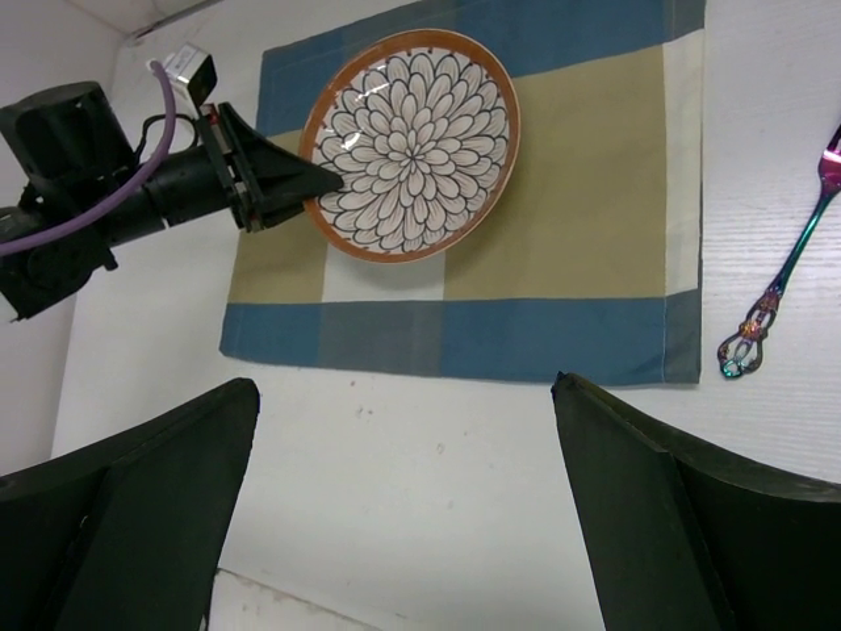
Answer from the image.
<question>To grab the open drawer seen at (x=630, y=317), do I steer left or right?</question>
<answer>not in view</answer>
